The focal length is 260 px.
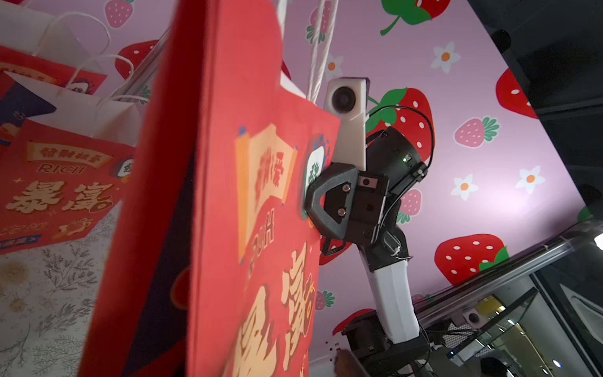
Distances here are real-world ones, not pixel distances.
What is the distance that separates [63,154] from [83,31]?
38.1 cm

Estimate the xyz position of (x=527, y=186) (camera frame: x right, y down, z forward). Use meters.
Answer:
(0.529, 0.000, 0.678)

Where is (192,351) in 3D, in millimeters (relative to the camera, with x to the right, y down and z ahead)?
(-28, 39, 63)

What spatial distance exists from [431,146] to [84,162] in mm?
715

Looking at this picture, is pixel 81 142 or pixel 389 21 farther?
pixel 389 21

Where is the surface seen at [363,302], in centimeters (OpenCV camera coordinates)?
(17.6, 31.7, 77.3)

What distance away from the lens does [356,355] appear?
0.490 meters

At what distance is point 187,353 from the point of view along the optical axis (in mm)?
63

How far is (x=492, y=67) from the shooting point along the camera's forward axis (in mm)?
648

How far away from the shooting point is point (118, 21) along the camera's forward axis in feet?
1.910

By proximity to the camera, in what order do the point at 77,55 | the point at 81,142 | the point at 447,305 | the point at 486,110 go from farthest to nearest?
the point at 447,305 > the point at 486,110 > the point at 77,55 > the point at 81,142

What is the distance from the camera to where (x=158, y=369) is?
0.241ft

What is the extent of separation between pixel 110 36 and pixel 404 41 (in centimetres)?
67.8

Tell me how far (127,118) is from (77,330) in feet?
1.158

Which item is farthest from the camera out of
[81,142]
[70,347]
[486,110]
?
[486,110]

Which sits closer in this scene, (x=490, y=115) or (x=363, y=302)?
(x=490, y=115)

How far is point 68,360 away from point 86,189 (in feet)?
0.843

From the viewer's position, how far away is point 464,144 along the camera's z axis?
68.0 cm

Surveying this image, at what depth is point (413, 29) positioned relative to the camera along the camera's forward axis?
662 mm

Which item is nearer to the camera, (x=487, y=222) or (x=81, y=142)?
(x=81, y=142)

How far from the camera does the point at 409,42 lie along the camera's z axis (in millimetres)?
667

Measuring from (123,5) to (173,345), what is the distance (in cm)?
72.8

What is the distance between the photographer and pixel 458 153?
2.245 ft
